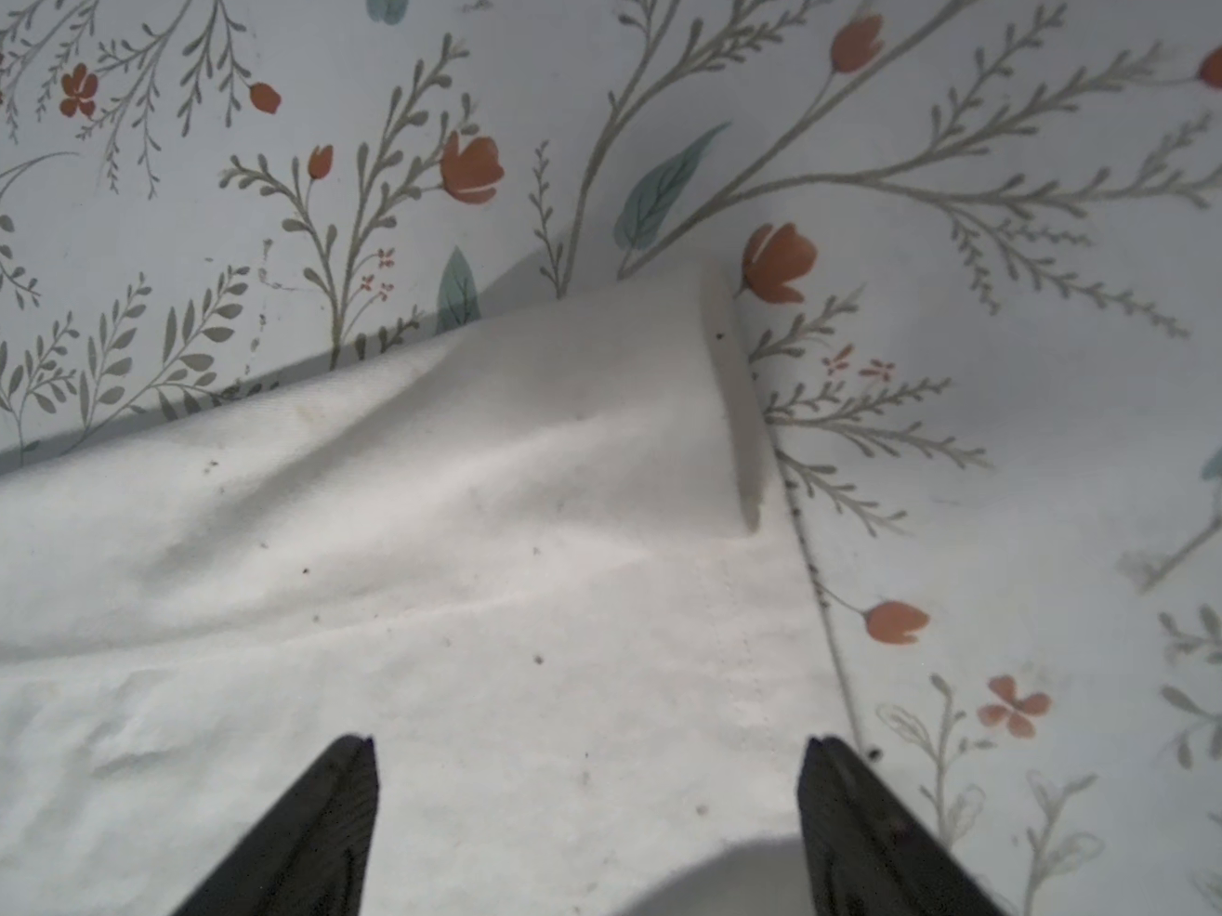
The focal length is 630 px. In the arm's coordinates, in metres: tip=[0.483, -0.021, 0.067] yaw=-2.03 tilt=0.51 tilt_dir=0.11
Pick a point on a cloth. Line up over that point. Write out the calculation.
Cloth: at (464, 550)
Where the gripper would land: (651, 635)
Offset right in the image: about -0.046 m
Offset up in the image: about 0.016 m
Image right, in the arm's axes = (cos(yaw), sin(yaw)) = (cos(-2.03), sin(-2.03)) = (-0.443, -0.896)
Image up, in the arm's axes = (-sin(yaw), cos(yaw)) = (0.896, -0.443)
Move = offset right * image right + offset up * image up = -0.046 * (-0.443, -0.896) + 0.016 * (0.896, -0.443) = (0.035, 0.034) m
New position = tip + move = (0.483, -0.021) + (0.035, 0.034) = (0.518, 0.013) m
Length of the move = sqrt(0.035^2 + 0.034^2) = 0.049 m
Lined up already (within 0.02 m)? 0.049 >= 0.02, so no
